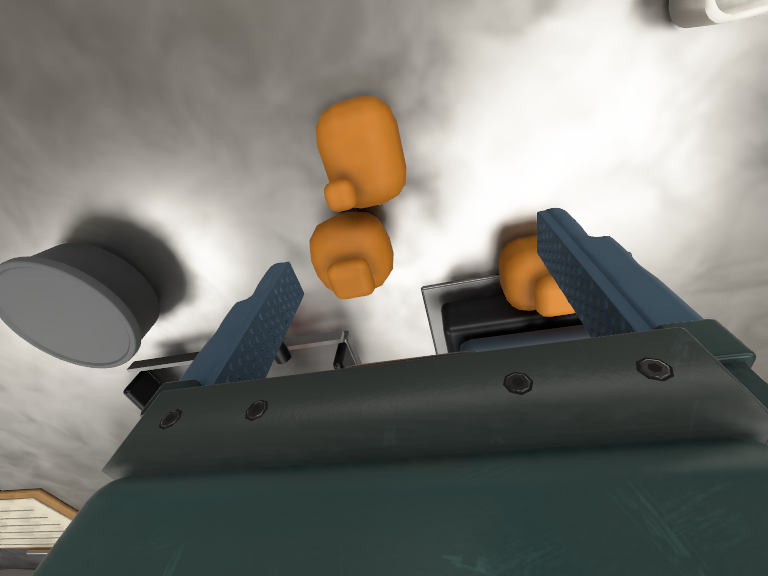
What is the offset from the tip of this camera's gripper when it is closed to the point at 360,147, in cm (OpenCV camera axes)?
(-2.6, -7.3, 5.4)

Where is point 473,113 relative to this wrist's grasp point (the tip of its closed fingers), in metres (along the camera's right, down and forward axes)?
(0.051, -0.108, 0.079)

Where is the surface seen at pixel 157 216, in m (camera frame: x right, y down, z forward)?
(-0.202, -0.064, 0.294)

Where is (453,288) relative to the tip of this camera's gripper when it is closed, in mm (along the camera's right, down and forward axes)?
(54, 15, 155)

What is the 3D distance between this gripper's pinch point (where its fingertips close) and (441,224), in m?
0.14

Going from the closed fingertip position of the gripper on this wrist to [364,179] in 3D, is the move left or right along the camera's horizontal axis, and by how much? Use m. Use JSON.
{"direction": "left", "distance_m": 0.024}

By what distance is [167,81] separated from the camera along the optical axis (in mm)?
233

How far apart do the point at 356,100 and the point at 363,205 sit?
0.213ft

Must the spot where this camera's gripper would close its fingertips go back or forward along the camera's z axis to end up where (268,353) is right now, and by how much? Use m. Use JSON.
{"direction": "back", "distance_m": 0.025}

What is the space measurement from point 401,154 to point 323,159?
0.05 m

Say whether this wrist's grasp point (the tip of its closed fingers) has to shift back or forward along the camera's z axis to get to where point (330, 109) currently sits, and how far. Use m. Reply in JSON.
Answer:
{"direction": "forward", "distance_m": 0.057}

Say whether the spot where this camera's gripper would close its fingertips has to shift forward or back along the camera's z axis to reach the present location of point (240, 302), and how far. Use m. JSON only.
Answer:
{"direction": "back", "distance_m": 0.018}

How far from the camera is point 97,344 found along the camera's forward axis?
32.4 cm

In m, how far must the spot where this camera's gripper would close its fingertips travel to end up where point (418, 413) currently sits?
0.10

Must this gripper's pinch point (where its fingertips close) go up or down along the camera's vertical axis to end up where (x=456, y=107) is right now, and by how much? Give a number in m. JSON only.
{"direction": "up", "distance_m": 0.111}

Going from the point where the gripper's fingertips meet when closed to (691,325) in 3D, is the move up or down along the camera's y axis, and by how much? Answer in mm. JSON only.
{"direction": "down", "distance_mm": 22}

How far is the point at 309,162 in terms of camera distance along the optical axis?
258 mm

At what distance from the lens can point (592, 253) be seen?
10.1 cm

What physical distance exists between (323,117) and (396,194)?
6.7cm

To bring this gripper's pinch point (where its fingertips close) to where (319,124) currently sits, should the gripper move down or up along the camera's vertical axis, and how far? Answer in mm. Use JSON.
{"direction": "up", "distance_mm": 89}
